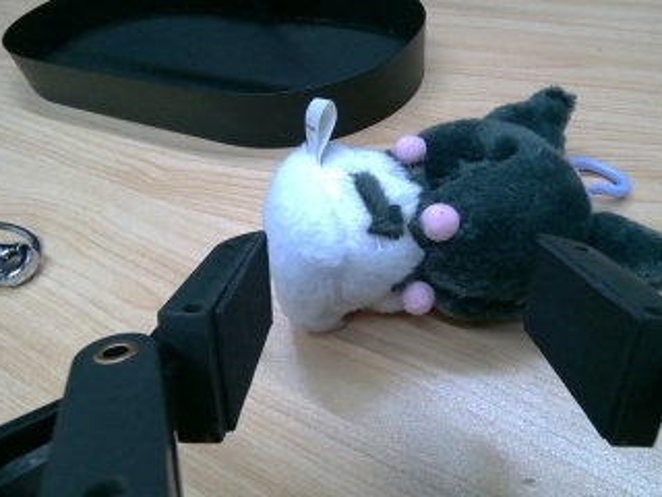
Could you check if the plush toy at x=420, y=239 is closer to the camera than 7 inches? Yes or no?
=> yes
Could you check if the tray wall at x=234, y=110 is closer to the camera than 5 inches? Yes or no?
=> no
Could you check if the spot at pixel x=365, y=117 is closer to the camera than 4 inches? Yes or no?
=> no
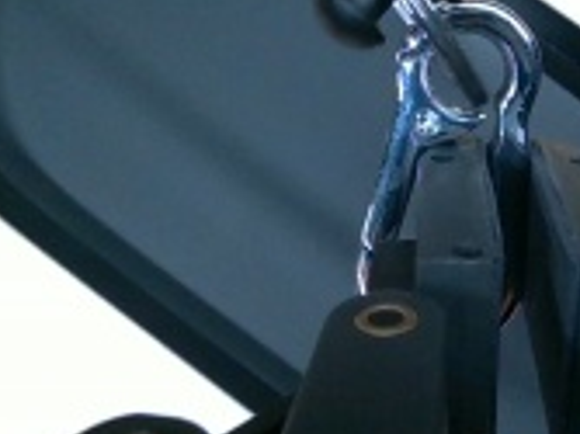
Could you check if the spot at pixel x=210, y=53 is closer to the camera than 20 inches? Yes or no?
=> yes
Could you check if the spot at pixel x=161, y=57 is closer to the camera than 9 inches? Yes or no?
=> no
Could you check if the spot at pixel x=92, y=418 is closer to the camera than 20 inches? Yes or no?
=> yes
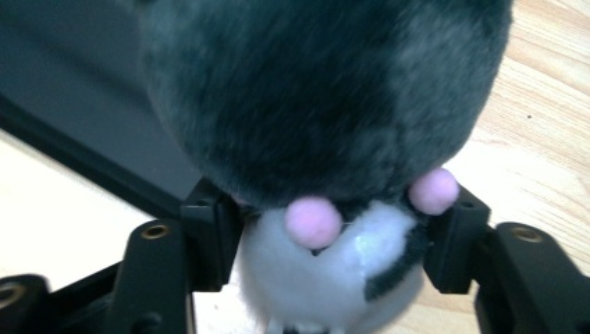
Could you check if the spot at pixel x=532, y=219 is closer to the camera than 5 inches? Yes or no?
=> no
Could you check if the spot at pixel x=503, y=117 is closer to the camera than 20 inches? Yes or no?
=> yes
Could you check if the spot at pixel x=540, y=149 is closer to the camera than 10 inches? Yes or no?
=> yes
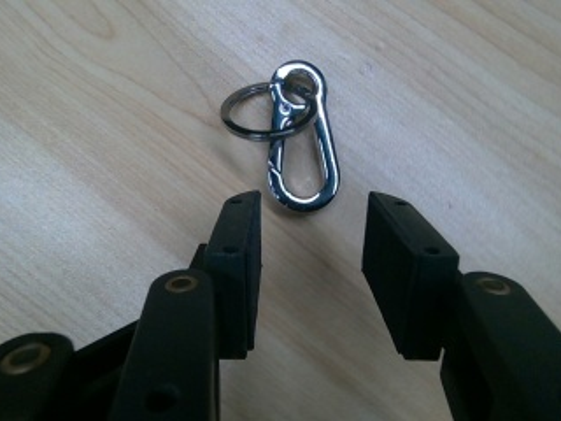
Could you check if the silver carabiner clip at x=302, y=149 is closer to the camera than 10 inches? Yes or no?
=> yes
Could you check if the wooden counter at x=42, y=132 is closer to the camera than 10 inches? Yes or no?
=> yes
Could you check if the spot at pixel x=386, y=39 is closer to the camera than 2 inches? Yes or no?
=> no
